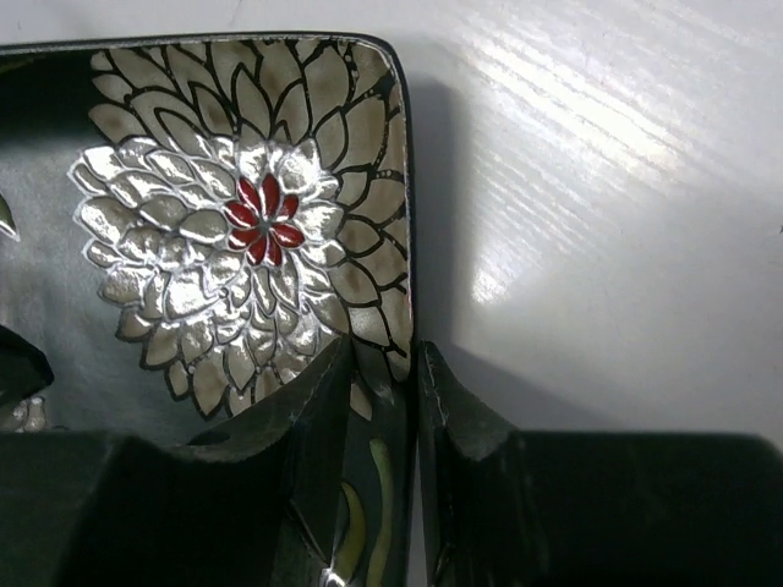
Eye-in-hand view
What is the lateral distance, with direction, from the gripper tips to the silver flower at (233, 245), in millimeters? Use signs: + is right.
-49
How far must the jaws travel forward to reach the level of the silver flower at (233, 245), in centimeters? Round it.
3
